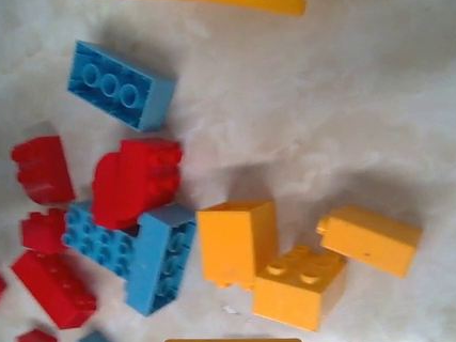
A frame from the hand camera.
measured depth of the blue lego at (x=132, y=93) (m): 0.246
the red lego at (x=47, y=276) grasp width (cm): 3.1
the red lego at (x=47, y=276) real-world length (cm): 6.7
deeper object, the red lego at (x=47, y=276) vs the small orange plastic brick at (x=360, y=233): red lego
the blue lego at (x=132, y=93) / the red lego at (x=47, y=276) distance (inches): 5.8
